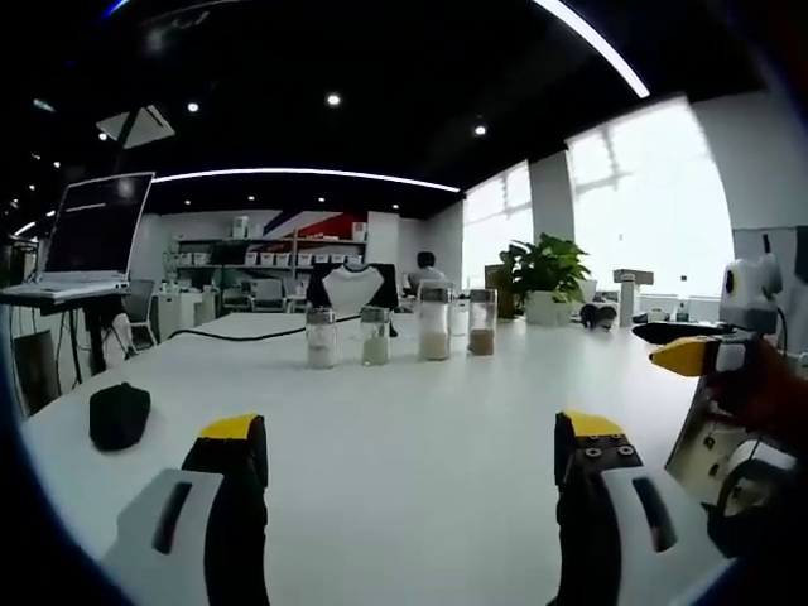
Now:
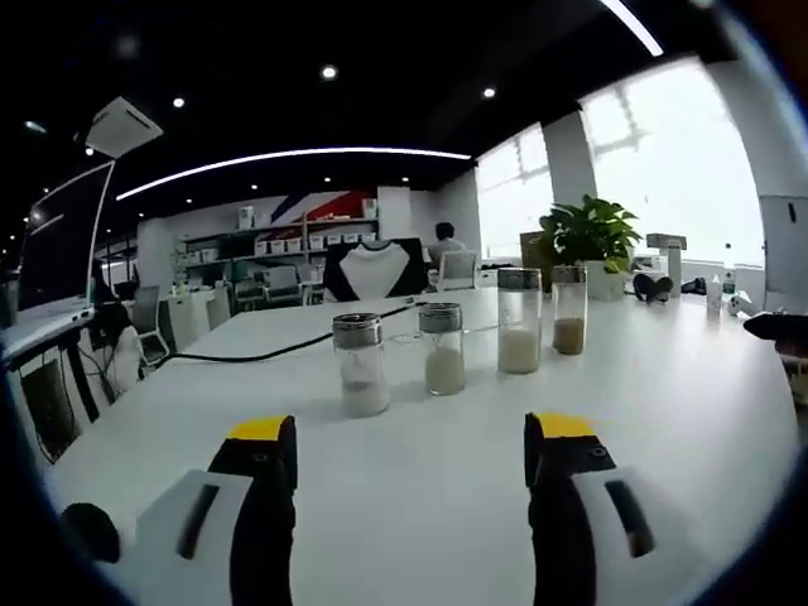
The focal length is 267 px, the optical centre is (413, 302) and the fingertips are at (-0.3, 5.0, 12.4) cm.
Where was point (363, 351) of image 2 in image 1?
[324, 329]
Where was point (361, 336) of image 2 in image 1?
[323, 317]
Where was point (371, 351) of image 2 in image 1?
[329, 329]
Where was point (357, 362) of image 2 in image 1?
[319, 336]
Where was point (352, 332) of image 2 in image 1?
[318, 314]
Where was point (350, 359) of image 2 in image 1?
[315, 334]
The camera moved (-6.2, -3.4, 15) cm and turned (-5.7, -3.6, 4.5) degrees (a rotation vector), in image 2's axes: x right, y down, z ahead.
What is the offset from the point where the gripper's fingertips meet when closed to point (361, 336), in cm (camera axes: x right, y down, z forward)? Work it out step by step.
Same point in image 1: (323, 317)
Lens distortion: small
Corrected for the turn = (323, 317) rotated by (5.7, 3.6, -4.5) degrees = (342, 297)
Parallax in y = 297 - 336 = -39 px
Pixels from centre = 297 - 302 = -5 px
Depth = (focal length * move down - pixels from centre * move ahead) / parallax = (267 * (-3.4) - (-5) * 15) / (-39) = (-907.8 - (-75)) / (-39) = -832.8 / (-39) = 21.4 cm
Right of the camera = (x - centre x) * depth / focal length = (361 - 413) * 21.4 / 267 = -4.2 cm
Down from the camera = (y - centre y) * depth / focal length = (336 - 302) * 21.4 / 267 = 2.7 cm
Offset = (right, down, depth) - fingertips = (-4.2, 2.7, 21.4) - (-0.3, 5.0, 12.4) = (-3.9, -2.3, 9.0) cm
If I closed now, would that point be between the fingertips? no
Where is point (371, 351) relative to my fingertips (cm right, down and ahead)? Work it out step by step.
Same point in image 1: (329, 329)
Lens distortion: small
Corrected for the turn = (329, 329) rotated by (5.7, 3.6, -4.5) degrees = (349, 308)
Parallax in y = 308 - 351 = -43 px
Pixels from centre = 308 - 302 = 6 px
Depth = (focal length * move down - pixels from centre * move ahead) / parallax = (267 * (-3.4) - 6 * 15) / (-43) = (-907.8 - 90) / (-43) = -997.8 / (-43) = 23.2 cm
Right of the camera = (x - centre x) * depth / focal length = (371 - 413) * 23.2 / 267 = -3.6 cm
Down from the camera = (y - centre y) * depth / focal length = (351 - 302) * 23.2 / 267 = 4.3 cm
Offset = (right, down, depth) - fingertips = (-3.6, 4.3, 23.2) - (-0.3, 5.0, 12.4) = (-3.3, -0.7, 10.8) cm
If I closed now, would that point be between the fingertips? no
